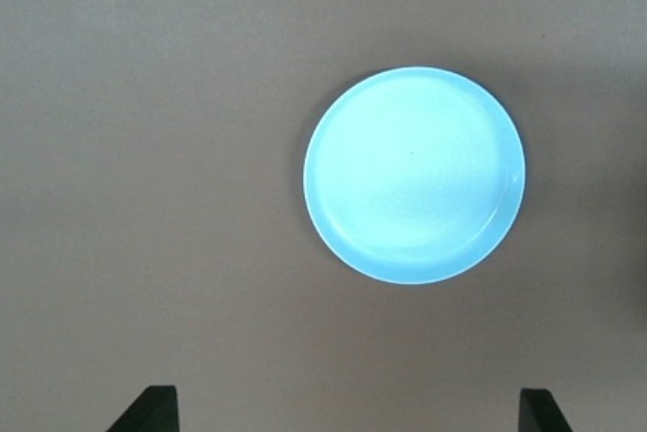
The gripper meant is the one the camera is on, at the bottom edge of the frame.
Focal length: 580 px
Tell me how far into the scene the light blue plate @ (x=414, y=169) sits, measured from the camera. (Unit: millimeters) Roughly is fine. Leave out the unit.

495

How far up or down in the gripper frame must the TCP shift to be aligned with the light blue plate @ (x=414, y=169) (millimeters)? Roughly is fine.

61 up

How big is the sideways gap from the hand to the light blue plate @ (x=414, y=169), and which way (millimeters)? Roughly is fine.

36 to the right

